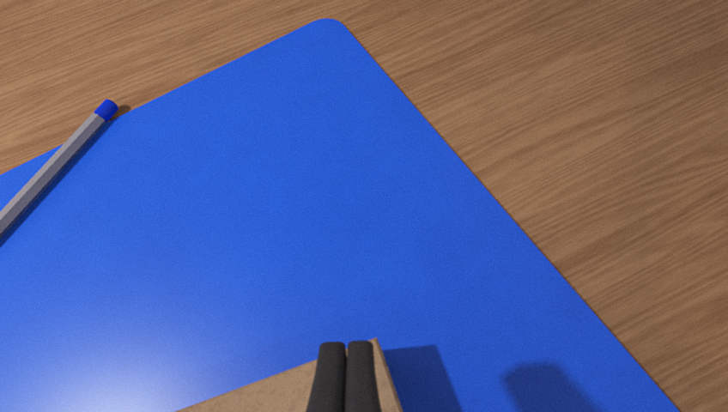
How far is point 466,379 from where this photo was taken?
164mm

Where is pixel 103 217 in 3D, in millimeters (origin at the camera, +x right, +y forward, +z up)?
(-127, 216, -6)

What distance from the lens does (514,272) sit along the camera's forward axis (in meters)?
0.180

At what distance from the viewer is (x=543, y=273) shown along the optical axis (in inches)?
7.03

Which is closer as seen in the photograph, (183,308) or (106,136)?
(183,308)

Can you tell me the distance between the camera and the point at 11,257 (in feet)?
0.694

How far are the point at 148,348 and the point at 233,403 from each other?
6.0 cm

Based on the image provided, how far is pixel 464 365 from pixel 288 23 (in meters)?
0.216

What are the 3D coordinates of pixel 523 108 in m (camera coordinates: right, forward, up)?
(0.079, 0.220, 0.048)

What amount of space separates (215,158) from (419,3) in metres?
0.150

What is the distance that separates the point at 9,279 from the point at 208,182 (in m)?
0.100

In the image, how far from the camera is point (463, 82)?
0.760 feet

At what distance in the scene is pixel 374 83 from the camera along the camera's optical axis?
23.6cm

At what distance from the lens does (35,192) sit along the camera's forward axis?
0.222 metres

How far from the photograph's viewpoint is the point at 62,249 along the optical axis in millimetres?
210

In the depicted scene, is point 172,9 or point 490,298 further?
point 172,9

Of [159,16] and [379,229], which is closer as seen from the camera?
[379,229]
